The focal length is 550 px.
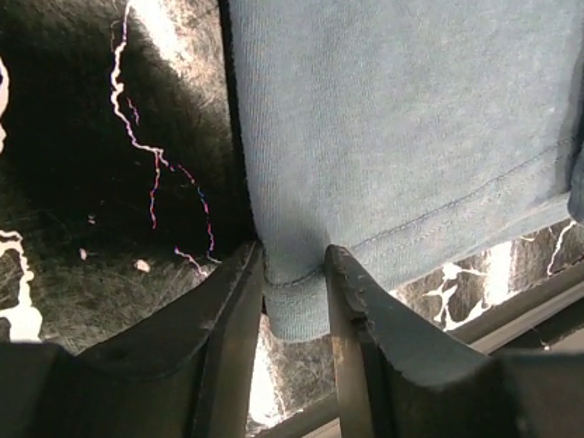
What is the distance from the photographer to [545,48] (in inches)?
6.33

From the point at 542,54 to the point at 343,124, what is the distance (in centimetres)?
7.0

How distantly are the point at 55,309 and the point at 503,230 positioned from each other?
144 millimetres

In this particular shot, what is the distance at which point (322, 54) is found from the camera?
130mm

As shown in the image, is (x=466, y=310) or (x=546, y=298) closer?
(x=466, y=310)

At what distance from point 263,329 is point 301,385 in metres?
0.032

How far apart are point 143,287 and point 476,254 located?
11.8 cm

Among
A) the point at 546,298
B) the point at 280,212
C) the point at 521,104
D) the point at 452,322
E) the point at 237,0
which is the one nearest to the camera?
the point at 237,0

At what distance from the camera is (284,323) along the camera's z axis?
0.158 m

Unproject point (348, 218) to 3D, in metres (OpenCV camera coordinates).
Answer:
(0.016, 0.000, 0.155)

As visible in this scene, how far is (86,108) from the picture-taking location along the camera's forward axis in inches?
4.55

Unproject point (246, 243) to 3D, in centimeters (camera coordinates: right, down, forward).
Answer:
(-1.2, 0.6, 14.3)

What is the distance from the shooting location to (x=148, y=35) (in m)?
0.114

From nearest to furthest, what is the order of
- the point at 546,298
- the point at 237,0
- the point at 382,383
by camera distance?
the point at 382,383 < the point at 237,0 < the point at 546,298

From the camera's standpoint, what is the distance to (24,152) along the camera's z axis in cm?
11.4

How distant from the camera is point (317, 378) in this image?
189 mm

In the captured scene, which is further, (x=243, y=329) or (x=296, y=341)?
(x=296, y=341)

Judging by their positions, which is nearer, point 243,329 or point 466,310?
point 243,329

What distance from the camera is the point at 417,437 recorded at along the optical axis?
0.171 ft

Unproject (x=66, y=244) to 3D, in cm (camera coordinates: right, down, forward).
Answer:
(-5.2, 0.6, 12.7)

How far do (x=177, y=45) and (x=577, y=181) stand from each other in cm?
14.0

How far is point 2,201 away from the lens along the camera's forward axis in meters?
0.117

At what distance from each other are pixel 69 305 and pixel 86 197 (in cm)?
2.9
